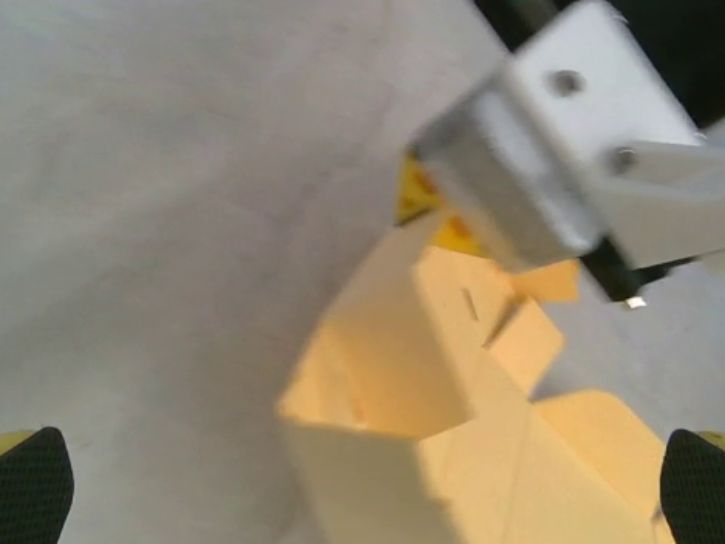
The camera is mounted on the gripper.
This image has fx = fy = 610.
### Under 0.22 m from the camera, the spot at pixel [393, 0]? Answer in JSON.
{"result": false}

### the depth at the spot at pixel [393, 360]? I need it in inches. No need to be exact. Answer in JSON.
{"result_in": 7}

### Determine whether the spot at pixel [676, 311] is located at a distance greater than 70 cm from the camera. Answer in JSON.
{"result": false}

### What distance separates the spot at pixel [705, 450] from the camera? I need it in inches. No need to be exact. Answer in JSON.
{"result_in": 3}

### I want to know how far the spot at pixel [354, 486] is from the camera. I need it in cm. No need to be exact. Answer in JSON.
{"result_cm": 15}

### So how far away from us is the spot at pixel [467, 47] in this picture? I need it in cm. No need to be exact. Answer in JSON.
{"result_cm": 48}

